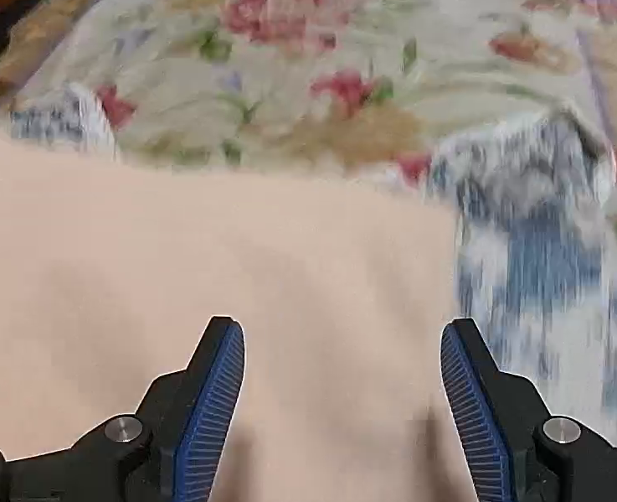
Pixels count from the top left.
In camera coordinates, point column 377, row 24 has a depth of 36 inches.
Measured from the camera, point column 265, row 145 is 29 inches away.
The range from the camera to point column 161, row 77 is 34 inches.
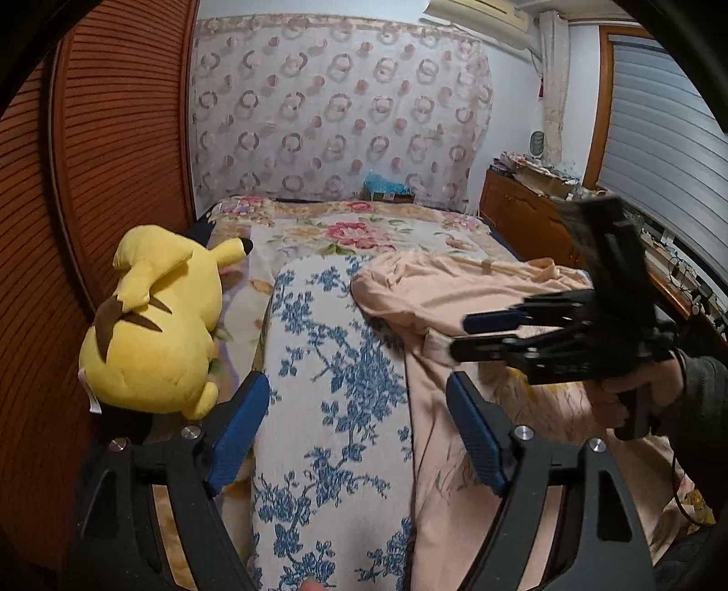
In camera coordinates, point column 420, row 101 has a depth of 61 inches.
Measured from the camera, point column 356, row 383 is 9 inches away.
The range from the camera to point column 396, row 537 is 5 inches.
